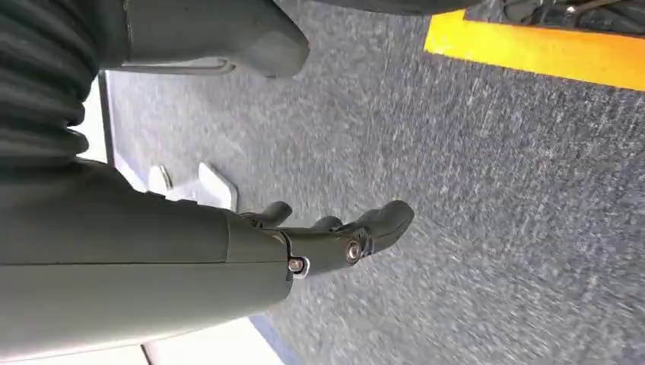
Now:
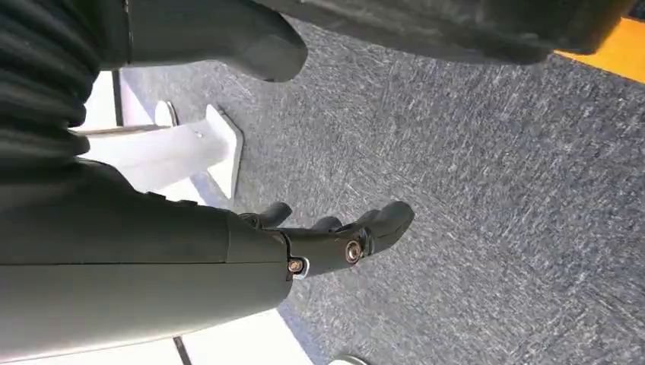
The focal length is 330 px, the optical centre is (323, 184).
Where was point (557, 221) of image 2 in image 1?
[556, 226]
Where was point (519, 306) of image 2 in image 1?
[538, 322]
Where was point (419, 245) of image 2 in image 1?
[425, 274]
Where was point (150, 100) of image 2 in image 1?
[145, 170]
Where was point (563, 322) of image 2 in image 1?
[588, 333]
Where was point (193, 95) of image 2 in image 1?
[185, 158]
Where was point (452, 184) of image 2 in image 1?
[446, 206]
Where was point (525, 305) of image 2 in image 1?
[544, 320]
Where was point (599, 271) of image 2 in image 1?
[610, 272]
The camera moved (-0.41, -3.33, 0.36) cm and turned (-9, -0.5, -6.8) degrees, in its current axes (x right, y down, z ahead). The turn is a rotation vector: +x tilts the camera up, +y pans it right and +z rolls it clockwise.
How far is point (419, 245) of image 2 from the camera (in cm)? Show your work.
In image 1: (425, 274)
Lens distortion: small
Without the rotation = (425, 274) rotated by (9, 0.5, 6.8) degrees = (417, 232)
Shift in y = 232 - 245 = -13 px
Pixels from centre = 232 - 184 = 48 px
Depth = (focal length · move down - pixels from centre · move ahead) / shift = (330 · (-3.33) - 48 · 0.36) / (-13) = (-1098.9 - 17.28) / (-13) = -1116.18 / (-13) = 85.9 cm
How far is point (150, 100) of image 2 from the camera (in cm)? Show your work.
In image 1: (145, 170)
Lens distortion: small
Without the rotation = (145, 170) rotated by (9, 0.5, 6.8) degrees = (150, 96)
Shift in y = 96 - 100 = -4 px, too small to triangulate
Estimated depth ≈ 248.4 cm
